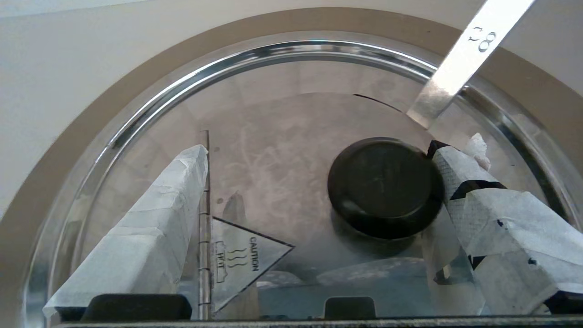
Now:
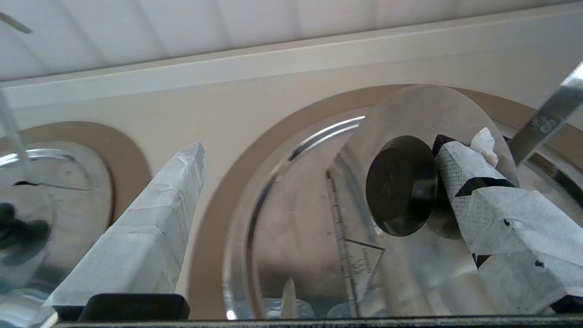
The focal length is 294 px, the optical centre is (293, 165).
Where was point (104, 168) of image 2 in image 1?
out of view
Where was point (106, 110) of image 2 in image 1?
out of view
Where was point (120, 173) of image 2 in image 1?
out of view
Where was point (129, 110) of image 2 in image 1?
out of view
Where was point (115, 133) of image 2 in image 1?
out of view
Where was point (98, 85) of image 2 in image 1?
out of view
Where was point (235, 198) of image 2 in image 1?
[57, 184]
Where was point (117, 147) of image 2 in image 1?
out of view
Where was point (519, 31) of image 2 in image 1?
out of view
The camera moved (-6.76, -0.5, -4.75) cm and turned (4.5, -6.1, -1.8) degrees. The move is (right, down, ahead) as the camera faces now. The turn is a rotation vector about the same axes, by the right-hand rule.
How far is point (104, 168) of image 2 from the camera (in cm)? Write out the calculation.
Match in image 1: out of view, so can't triangulate
Depth by eye ≈ 26.4 cm
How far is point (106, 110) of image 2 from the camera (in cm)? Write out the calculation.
Match in image 1: out of view, so can't triangulate
Depth by eye ≈ 31.1 cm
